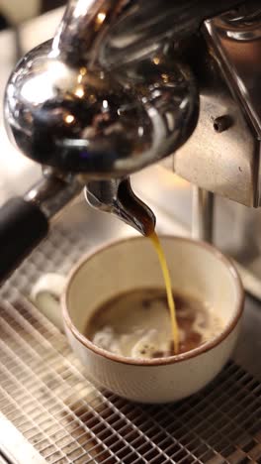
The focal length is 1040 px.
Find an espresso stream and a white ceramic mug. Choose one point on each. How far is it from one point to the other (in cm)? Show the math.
Espresso stream: at (168, 290), depth: about 53.2 cm
White ceramic mug: at (139, 275), depth: about 58.1 cm
Difference in the image plane: about 1.5 cm
Depth difference = 58.1 - 53.2 = 4.9 cm
Total distance = sqrt(difference in the image plane^2 + depth difference^2) = sqrt(1.5^2 + 4.9^2) = 5.1 cm
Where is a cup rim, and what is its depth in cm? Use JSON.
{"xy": [166, 359], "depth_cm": 48.3}
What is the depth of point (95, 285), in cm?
56.5
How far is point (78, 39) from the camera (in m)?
0.396
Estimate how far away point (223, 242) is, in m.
0.593
